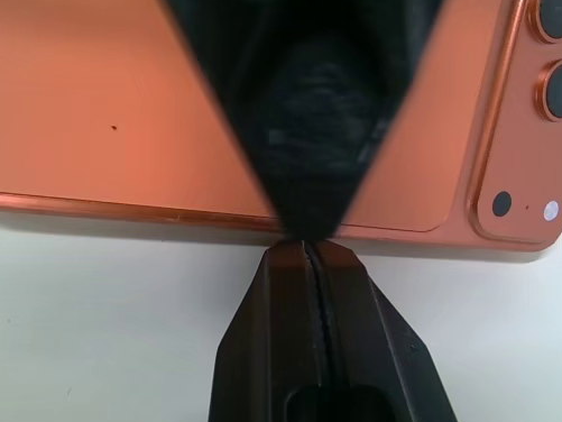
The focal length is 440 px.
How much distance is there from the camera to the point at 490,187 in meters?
0.13

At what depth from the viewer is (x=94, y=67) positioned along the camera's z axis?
81 mm

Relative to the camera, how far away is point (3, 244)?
3.45 inches

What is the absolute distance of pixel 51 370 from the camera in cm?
8.8

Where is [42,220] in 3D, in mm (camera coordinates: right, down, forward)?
(-50, 2, 90)

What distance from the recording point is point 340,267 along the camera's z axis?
0.249ft

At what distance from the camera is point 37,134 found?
81mm

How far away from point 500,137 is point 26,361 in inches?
5.20

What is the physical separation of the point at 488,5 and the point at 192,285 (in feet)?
0.34

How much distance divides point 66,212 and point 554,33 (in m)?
0.13

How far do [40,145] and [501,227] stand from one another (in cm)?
12.4

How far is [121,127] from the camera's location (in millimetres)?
86

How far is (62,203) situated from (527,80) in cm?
12.7

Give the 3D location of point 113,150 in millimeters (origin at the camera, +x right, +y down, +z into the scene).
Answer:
(-33, -12, 87)

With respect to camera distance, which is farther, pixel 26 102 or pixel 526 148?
pixel 526 148

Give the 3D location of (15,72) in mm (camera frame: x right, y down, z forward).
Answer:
(-48, -25, 78)

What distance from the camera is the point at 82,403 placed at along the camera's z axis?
0.09 meters

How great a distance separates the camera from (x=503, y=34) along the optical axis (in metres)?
0.12

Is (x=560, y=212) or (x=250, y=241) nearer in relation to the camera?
(x=250, y=241)

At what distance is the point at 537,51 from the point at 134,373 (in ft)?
0.44
